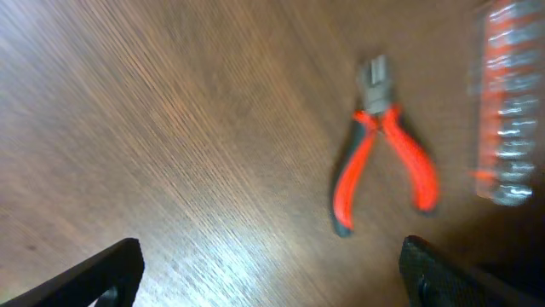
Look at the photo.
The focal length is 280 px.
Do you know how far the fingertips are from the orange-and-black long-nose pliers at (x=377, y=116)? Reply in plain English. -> Measured at the fingertips, my distance to the orange-and-black long-nose pliers at (x=377, y=116) is 110 millimeters.
